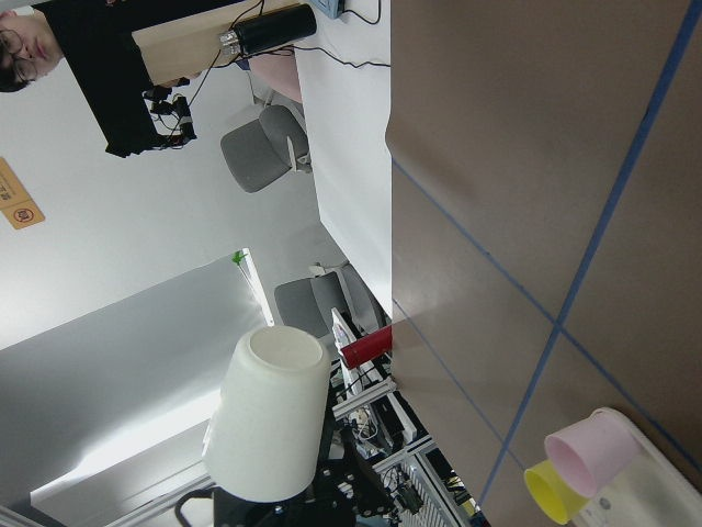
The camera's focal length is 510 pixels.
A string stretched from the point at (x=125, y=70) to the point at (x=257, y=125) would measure 1599 millimetres.
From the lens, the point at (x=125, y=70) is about 1154 millimetres away.
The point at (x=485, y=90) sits 578 millimetres from the camera.
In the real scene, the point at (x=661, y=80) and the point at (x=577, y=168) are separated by 125 millimetres, point to point.
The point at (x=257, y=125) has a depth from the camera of 2725 millimetres.
